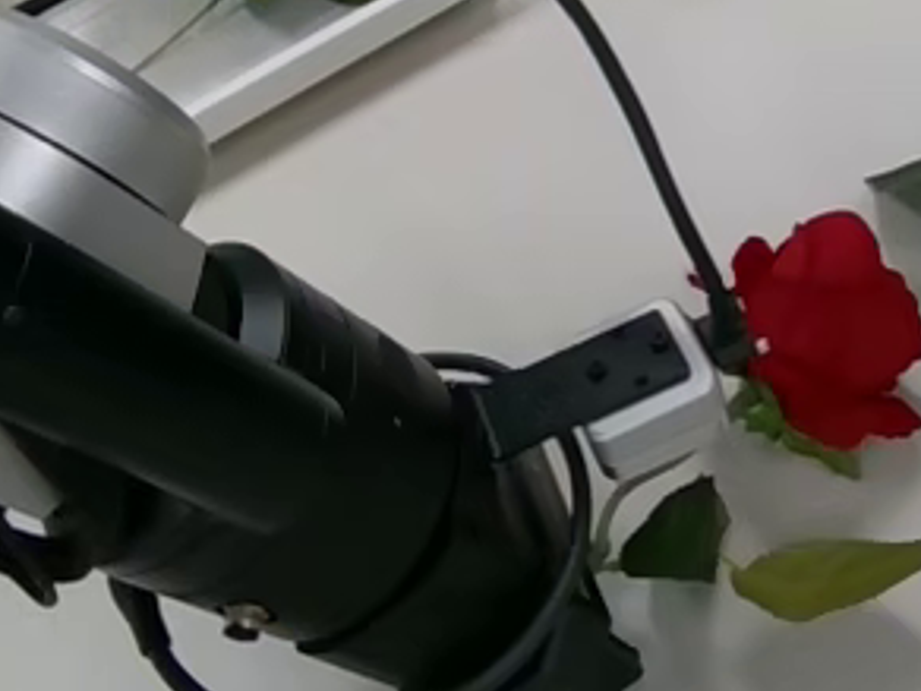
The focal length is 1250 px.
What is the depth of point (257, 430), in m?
0.25
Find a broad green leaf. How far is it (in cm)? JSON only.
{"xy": [796, 582], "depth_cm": 37.7}
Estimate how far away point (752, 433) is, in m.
0.48
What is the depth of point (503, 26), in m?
0.71
